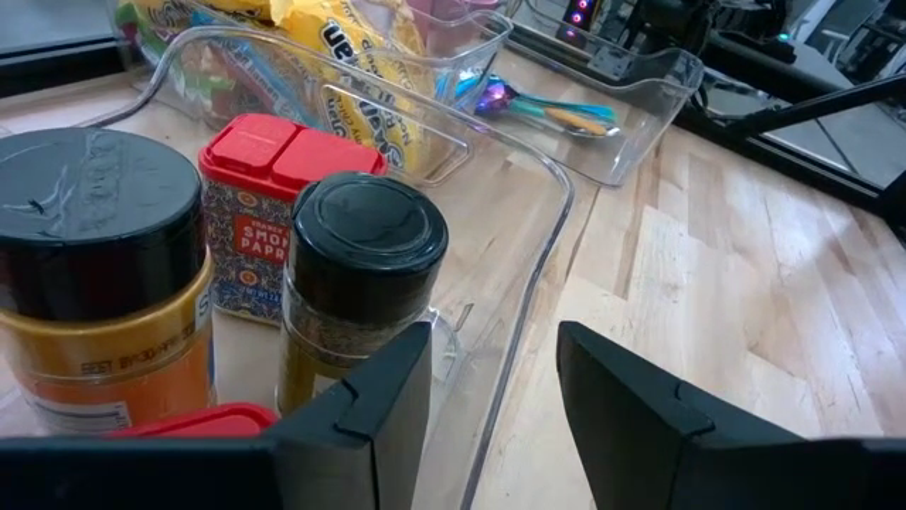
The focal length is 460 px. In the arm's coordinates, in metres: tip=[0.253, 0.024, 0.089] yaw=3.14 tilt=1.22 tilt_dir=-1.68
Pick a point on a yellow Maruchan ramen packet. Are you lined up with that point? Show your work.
Yellow Maruchan ramen packet: at (344, 27)
Where the gripper would land if lowered vertically: (405, 508)
Offset right in the picture ≈ -0.076 m
Offset up in the picture ≈ 0.222 m
Picture right, in the arm's axes = (cos(yaw), sin(yaw)) = (cos(3.14), sin(3.14)) = (-1.000, 0.002)
Picture up, in the arm's axes = (-sin(yaw), cos(yaw)) = (-0.002, -1.000)
Move = offset right × picture right + offset up × picture up = -0.076 × (-1.000, 0.002) + 0.222 × (-0.002, -1.000) = (0.076, -0.222) m
Goal = tip + move = (0.253, 0.024) + (0.076, -0.222) = (0.329, -0.198) m
Distance to move = √(0.076² + (-0.222)²) = 0.235 m
Lined up (within 0.02 m)? 0.235 ≥ 0.02, so no
